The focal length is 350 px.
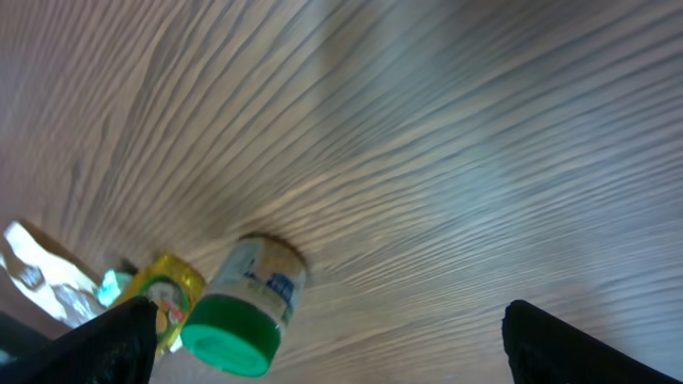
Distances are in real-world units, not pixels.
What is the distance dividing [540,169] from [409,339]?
20.6cm

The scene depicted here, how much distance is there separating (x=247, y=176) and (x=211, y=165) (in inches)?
1.07

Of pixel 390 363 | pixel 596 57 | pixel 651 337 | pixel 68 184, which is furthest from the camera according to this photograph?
pixel 390 363

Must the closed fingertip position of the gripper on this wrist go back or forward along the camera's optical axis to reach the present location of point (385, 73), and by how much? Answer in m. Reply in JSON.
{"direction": "forward", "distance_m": 0.081}

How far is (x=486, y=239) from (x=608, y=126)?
0.307 ft

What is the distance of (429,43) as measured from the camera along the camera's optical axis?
0.532ft

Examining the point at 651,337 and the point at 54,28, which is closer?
the point at 54,28

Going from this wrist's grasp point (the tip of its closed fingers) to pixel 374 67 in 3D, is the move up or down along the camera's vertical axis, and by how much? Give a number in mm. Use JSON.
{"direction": "up", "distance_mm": 97}

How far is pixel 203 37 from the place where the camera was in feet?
0.618

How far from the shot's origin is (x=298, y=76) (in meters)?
0.188

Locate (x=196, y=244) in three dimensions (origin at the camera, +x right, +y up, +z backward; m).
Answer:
(-0.128, -0.049, -0.312)

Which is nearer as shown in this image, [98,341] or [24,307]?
[98,341]

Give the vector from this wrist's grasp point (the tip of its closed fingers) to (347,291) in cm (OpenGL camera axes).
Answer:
(0.8, -5.2, -20.2)

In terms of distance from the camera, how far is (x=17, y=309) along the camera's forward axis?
21.64 inches

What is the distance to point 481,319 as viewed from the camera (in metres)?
0.276

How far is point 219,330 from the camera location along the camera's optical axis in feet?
0.714

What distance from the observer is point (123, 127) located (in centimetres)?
24.5

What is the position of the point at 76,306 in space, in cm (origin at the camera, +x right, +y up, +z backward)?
(-30.8, -13.7, -40.2)

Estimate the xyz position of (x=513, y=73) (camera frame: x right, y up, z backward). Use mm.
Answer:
(82, 55, -161)

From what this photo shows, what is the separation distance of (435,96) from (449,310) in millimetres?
182

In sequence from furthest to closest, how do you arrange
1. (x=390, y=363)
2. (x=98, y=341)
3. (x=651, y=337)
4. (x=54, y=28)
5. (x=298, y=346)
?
1. (x=298, y=346)
2. (x=390, y=363)
3. (x=651, y=337)
4. (x=54, y=28)
5. (x=98, y=341)

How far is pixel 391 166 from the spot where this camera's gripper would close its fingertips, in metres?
0.129

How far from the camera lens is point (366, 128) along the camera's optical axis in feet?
0.650

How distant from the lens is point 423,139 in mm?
193

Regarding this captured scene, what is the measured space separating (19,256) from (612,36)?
53.9 centimetres

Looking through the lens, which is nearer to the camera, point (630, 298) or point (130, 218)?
point (630, 298)

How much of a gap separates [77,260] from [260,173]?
0.302 m
